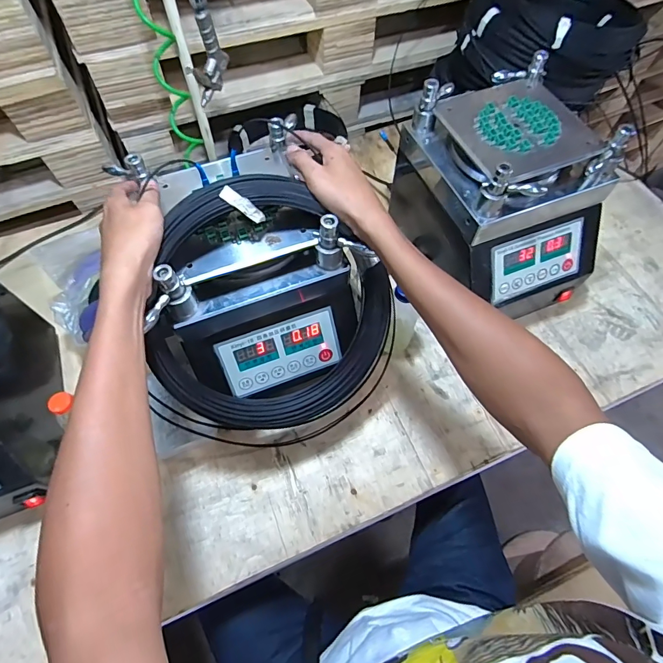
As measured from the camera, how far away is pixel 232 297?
45.5 cm

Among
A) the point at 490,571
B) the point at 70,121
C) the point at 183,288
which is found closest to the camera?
the point at 183,288

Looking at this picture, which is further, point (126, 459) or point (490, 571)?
point (490, 571)

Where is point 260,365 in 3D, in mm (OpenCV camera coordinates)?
(-92, 44, 520)

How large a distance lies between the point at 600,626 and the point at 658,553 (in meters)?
0.079

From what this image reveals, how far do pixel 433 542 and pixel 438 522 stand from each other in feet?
0.122

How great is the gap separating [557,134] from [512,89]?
0.394ft

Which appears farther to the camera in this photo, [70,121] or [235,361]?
[70,121]

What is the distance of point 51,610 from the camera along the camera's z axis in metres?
0.247

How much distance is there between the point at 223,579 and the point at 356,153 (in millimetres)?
857

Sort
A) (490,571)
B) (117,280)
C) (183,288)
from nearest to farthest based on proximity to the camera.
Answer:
1. (117,280)
2. (183,288)
3. (490,571)

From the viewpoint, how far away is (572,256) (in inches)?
23.86

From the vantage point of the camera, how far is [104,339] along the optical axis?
1.059 ft

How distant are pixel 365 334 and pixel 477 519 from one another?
397 mm

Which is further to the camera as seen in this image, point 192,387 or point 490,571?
point 490,571

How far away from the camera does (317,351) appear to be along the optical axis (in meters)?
0.537

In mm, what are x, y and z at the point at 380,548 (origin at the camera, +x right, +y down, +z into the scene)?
(146, 644, 1195)

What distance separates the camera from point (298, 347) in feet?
1.725

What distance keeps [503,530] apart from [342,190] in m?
1.117

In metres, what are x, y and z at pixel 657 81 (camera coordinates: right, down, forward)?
(1.216, -0.931, 1.497)

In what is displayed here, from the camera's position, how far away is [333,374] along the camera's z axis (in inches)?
20.81

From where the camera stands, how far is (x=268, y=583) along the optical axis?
65.5 centimetres

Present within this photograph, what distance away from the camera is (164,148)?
89.2 cm
